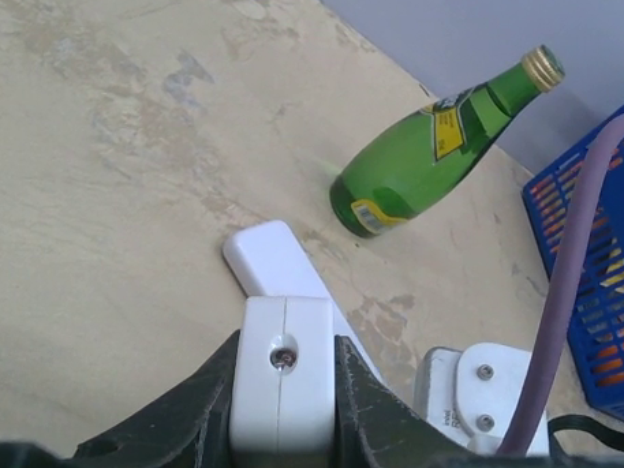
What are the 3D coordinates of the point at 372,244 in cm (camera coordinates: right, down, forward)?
(5.0, 0.9, 44.2)

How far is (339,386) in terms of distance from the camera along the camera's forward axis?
4.11 inches

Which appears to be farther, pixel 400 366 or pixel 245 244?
pixel 400 366

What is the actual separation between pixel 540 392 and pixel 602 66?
692 millimetres

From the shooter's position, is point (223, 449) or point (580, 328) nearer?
point (223, 449)

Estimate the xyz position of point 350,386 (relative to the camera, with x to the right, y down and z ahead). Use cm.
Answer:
(0.8, 3.0, 10.3)

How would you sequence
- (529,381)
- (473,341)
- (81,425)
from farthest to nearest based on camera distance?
(473,341) → (81,425) → (529,381)

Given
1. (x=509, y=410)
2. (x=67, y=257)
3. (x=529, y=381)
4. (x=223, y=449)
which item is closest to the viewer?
(x=223, y=449)

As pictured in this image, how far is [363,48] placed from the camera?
0.64m

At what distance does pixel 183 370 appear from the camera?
271 mm

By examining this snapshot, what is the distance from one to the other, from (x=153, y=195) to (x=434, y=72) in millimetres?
497

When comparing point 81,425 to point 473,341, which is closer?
point 81,425

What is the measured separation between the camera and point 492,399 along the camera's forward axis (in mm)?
182

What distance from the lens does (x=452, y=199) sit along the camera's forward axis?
0.59m

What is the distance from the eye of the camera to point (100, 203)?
290mm

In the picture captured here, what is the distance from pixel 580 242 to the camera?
0.14m

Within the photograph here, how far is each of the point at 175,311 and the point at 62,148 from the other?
108 mm

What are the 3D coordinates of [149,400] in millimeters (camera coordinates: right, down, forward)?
(-77, 80, 251)

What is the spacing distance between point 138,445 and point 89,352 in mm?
188

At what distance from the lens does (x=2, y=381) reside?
21.5 centimetres

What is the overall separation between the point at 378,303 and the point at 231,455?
317 millimetres

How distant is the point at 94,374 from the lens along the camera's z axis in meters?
0.24

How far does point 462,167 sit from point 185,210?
19.3 centimetres
